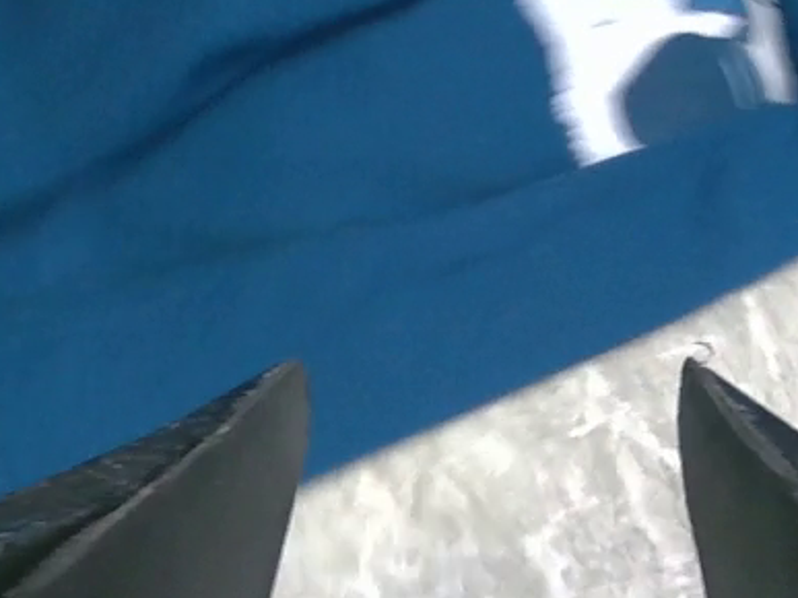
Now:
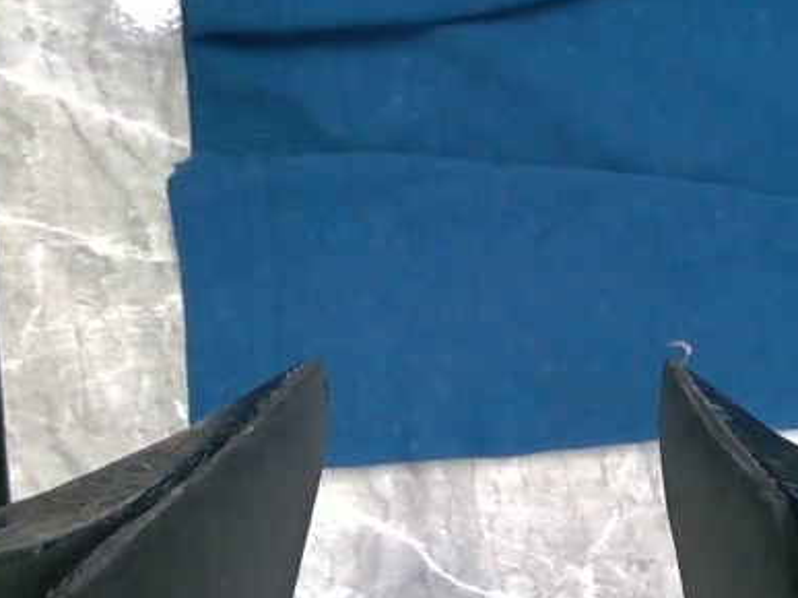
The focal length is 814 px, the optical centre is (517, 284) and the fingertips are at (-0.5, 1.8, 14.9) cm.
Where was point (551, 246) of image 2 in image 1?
[221, 329]
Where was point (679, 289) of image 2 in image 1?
[341, 329]
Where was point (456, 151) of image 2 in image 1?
[113, 282]
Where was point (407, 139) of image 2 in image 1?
[67, 288]
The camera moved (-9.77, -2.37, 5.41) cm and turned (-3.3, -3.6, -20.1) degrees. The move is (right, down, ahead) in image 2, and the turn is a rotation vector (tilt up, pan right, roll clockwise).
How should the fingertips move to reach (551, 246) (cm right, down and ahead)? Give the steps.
In image 1: (221, 329)
Lens distortion: small
Without the rotation = (221, 329) rotated by (3.3, 3.6, 20.1) degrees = (287, 189)
Shift in x = 287 - 551 = -264 px
Pixels from centre = 287 - 517 = -230 px
Depth = (focal length * move right - pixels from centre * move ahead) / shift = (814 * (-9.77) - (-230) * 5.41) / (-264) = (-7952.78 - (-1244.3)) / (-264) = -6708.48 / (-264) = 25.4 cm
Right of the camera = (x - centre x) * depth / focal length = (551 - 517) * 25.4 / 814 = 1.1 cm
Down from the camera = (y - centre y) * depth / focal length = (246 - 284) * 25.4 / 814 = -1.2 cm
From the fingertips = (right, down, depth) - fingertips = (1.1, -1.2, 25.4) - (-0.5, 1.8, 14.9) = (1.6, -3.0, 10.5) cm
Between the fingers? no
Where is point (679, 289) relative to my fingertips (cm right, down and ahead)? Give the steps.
In image 1: (341, 329)
Lens distortion: small
Without the rotation = (341, 329) rotated by (3.3, 3.6, 20.1) degrees = (396, 229)
Shift in x = 396 - 679 = -283 px
Pixels from centre = 396 - 517 = -121 px
Depth = (focal length * move right - pixels from centre * move ahead) / shift = (814 * (-9.77) - (-121) * 5.41) / (-283) = (-7952.78 - (-654.61)) / (-283) = -7298.17 / (-283) = 25.8 cm
Right of the camera = (x - centre x) * depth / focal length = (679 - 517) * 25.8 / 814 = 5.1 cm
Down from the camera = (y - centre y) * depth / focal length = (289 - 284) * 25.8 / 814 = 0.2 cm
From the fingertips = (right, down, depth) - fingertips = (5.1, 0.2, 25.8) - (-0.5, 1.8, 14.9) = (5.6, -1.6, 10.9) cm
Between the fingers? no
